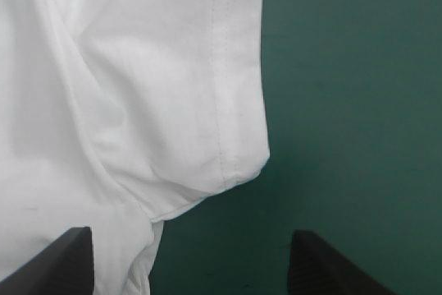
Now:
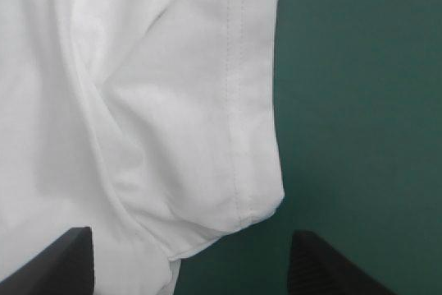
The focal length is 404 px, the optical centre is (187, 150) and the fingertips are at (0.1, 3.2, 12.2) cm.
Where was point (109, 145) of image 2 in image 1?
[87, 102]
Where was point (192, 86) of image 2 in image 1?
[175, 39]
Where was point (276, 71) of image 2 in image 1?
[264, 22]
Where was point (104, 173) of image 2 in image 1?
[83, 133]
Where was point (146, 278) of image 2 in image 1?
[127, 239]
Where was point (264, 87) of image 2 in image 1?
[251, 41]
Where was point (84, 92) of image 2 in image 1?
[60, 45]
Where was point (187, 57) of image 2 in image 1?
[170, 7]
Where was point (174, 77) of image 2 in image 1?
[156, 29]
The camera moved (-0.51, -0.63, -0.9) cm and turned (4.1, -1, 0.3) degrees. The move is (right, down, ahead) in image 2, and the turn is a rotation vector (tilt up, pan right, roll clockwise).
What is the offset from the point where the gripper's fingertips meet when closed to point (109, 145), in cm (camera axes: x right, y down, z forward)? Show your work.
Match in image 1: (87, 102)
Lens distortion: small
Without the rotation = (87, 102) rotated by (-4.1, 1, -0.3) degrees = (95, 132)
Disparity in x = 95 - 109 = -14 px
Pixels from centre = 95 - 187 = -92 px
Depth = (focal length * move right - pixels from centre * move ahead) / disparity = (404 * (-0.51) - (-92) * (-0.9)) / (-14) = (-206.04 - 82.8) / (-14) = -288.84 / (-14) = 20.6 cm
Right of the camera = (x - centre x) * depth / focal length = (109 - 187) * 20.6 / 404 = -4.0 cm
Down from the camera = (y - centre y) * depth / focal length = (145 - 150) * 20.6 / 404 = -0.3 cm
Offset = (right, down, depth) - fingertips = (-4.0, -0.3, 20.6) - (0.1, 3.2, 12.2) = (-4.1, -3.5, 8.4) cm
Would the fingertips close on that exact spot? no
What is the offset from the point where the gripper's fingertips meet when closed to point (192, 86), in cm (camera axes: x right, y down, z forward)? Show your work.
Match in image 1: (175, 39)
Lens distortion: small
Without the rotation = (175, 39) rotated by (-4.1, 1, -0.3) degrees = (182, 70)
Disparity in y = 70 - 86 = -16 px
Pixels from centre = 70 - 150 = -80 px
Depth = (focal length * move down - pixels from centre * move ahead) / disparity = (404 * (-0.63) - (-80) * (-0.9)) / (-16) = (-254.52 - 72) / (-16) = -326.52 / (-16) = 20.4 cm
Right of the camera = (x - centre x) * depth / focal length = (192 - 187) * 20.4 / 404 = 0.3 cm
Down from the camera = (y - centre y) * depth / focal length = (86 - 150) * 20.4 / 404 = -3.2 cm
Offset = (right, down, depth) - fingertips = (0.3, -3.2, 20.4) - (0.1, 3.2, 12.2) = (0.2, -6.4, 8.2) cm
Would the fingertips close on that exact spot? no
